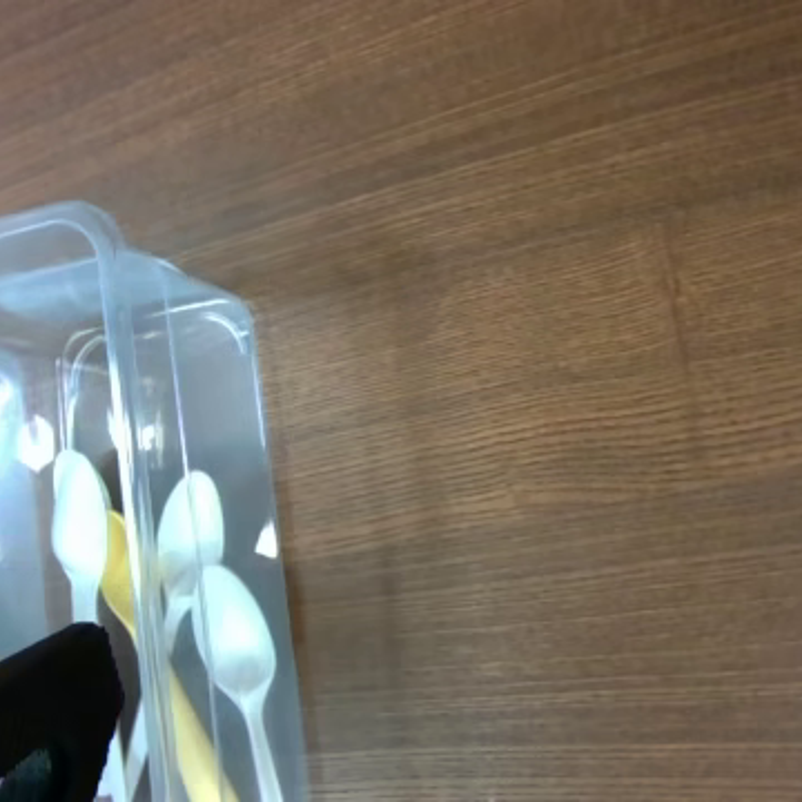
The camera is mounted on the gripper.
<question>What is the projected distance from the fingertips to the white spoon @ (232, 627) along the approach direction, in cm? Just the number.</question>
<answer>16.5</answer>
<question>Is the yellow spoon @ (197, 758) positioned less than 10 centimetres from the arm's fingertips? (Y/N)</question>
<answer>N</answer>
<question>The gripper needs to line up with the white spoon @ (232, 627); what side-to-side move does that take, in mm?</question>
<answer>left 100</answer>
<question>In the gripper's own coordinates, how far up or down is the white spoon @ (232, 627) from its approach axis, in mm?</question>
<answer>down 143</answer>
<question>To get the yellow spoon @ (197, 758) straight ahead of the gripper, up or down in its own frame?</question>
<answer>down</answer>
